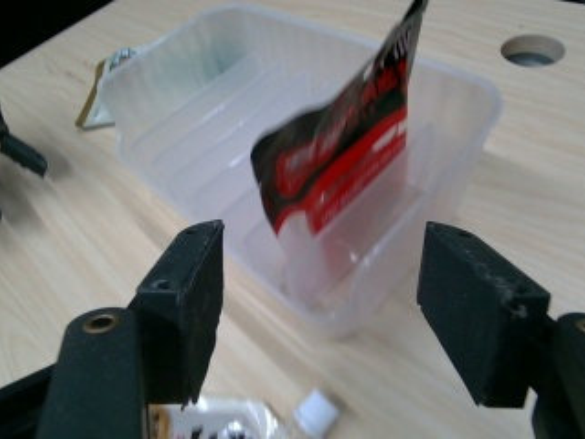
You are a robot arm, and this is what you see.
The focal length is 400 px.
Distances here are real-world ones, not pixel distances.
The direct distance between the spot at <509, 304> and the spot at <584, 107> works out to 0.312 metres.
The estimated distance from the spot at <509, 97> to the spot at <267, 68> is 0.195 metres.
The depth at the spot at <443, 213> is 0.225 metres.
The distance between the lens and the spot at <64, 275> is 0.296 metres.
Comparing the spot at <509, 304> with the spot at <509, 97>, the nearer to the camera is the spot at <509, 304>.
